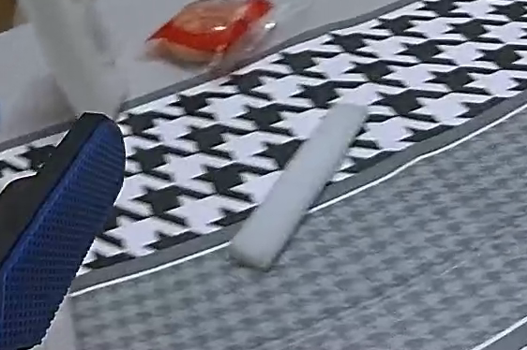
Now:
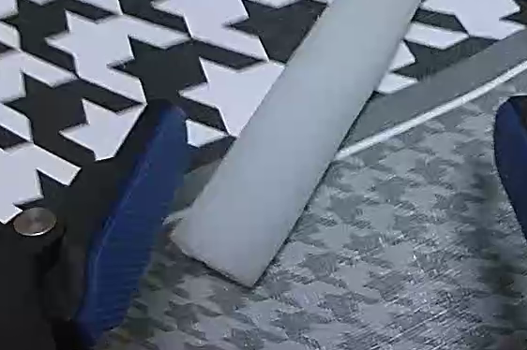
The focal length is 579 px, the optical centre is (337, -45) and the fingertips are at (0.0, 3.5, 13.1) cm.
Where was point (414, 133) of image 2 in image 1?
[349, 199]
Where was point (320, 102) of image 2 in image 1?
[300, 188]
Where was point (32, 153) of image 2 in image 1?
[152, 221]
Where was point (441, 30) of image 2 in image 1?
[367, 149]
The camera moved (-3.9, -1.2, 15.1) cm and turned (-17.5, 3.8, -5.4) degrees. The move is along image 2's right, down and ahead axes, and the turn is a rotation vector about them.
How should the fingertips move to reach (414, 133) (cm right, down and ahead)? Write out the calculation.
In image 1: (349, 199)
Lens distortion: too large to triangulate
Estimated depth ≈ 14.1 cm
Right of the camera ≈ 2.0 cm
Down from the camera ≈ 4.5 cm
From the fingertips = (right, down, depth) - fingertips = (2.0, 4.5, 14.1) - (0.0, 3.5, 13.1) = (2.0, 1.0, 1.0) cm
If I closed now, would that point be between the fingertips? maybe
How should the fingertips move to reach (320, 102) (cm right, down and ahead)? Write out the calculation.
In image 1: (300, 188)
Lens distortion: too large to triangulate
Estimated depth ≈ 13.9 cm
Right of the camera = (x - centre x) × depth / focal length = (320 - 337) × 13.9 / 579 = -0.4 cm
Down from the camera = (y - centre y) × depth / focal length = (102 - (-45)) × 13.9 / 579 = 3.5 cm
From the fingertips = (right, down, depth) - fingertips = (-0.4, 3.5, 13.9) - (0.0, 3.5, 13.1) = (-0.4, 0.0, 0.8) cm
If I closed now, would that point be between the fingertips? maybe
